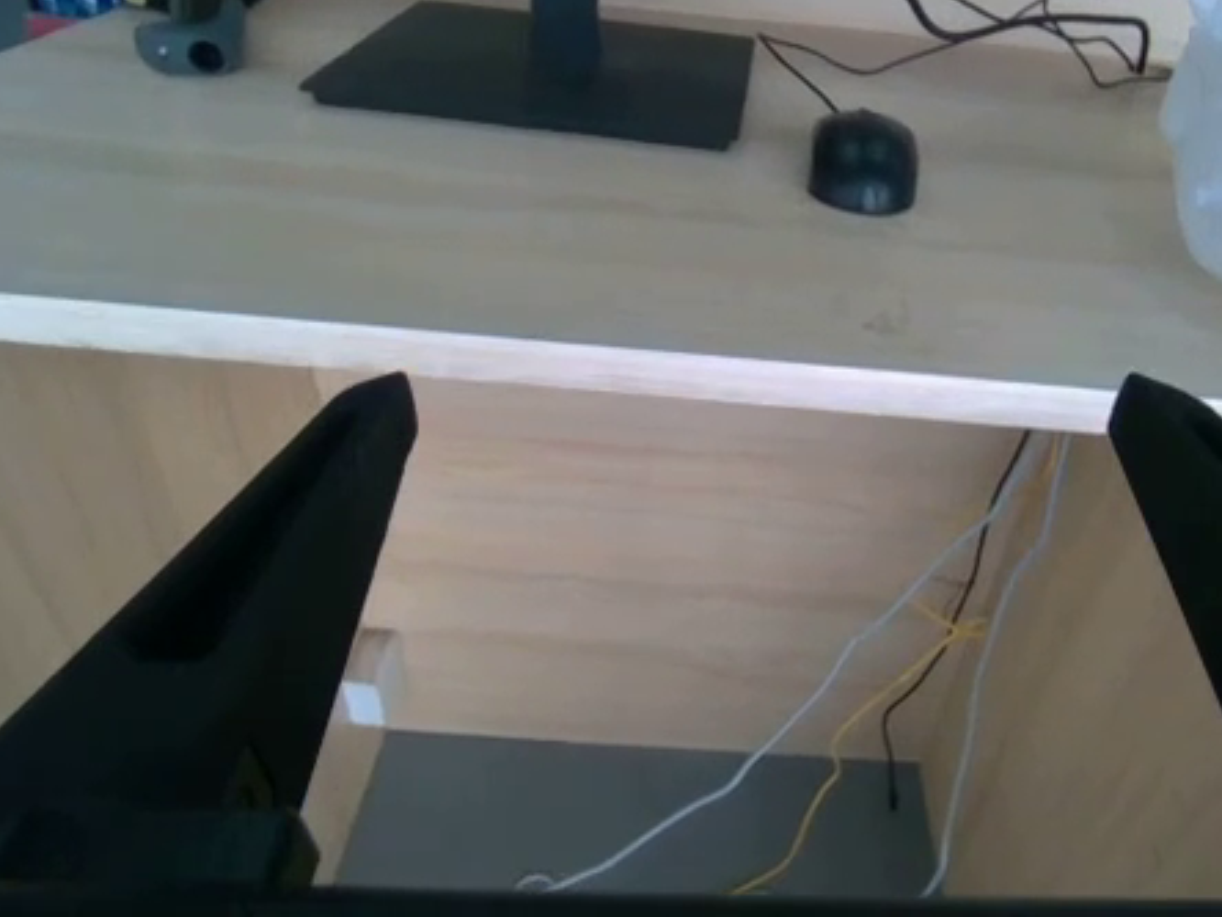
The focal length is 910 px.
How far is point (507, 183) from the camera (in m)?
0.409
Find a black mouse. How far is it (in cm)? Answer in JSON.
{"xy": [865, 147], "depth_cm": 41.8}
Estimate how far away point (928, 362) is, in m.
0.328
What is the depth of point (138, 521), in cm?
60.6
